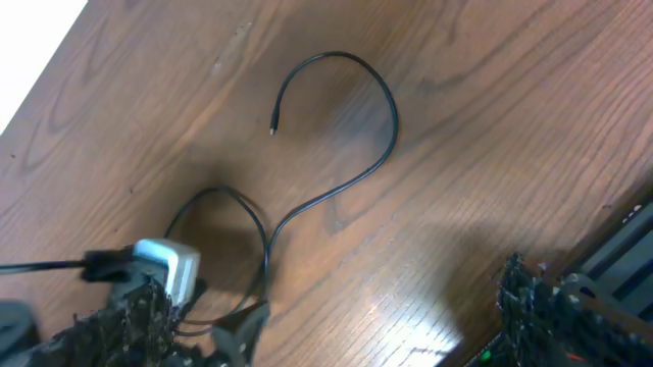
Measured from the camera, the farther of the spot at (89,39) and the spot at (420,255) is the spot at (89,39).
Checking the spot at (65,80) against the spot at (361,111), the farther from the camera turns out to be the spot at (65,80).
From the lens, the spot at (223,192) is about forty centimetres away.
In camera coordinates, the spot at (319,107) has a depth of thirty-seven centimetres.
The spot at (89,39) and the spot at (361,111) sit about forty-seven centimetres from each other.
